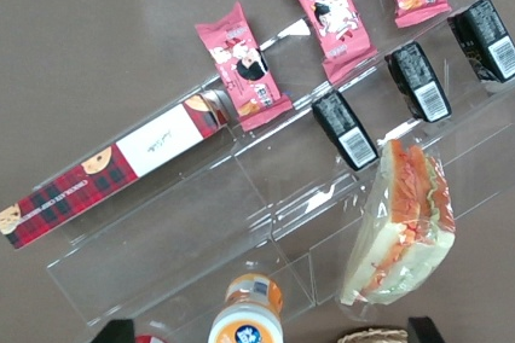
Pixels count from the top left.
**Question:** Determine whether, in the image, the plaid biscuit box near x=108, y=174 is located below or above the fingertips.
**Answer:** The plaid biscuit box near x=108, y=174 appears above the fingertips in the image.

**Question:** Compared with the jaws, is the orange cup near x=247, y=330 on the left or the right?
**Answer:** Left!

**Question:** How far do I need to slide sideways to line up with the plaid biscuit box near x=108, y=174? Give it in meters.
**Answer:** That's 0.180 meters to the left.

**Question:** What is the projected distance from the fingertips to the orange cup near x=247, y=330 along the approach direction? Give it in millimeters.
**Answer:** Something like 175 millimeters.

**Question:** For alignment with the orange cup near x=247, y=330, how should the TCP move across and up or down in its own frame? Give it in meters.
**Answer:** You'd move 0.034 meters to the left and 0.093 meters down.

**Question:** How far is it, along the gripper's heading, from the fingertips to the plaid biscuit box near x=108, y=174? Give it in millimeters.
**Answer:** 290 millimeters more.

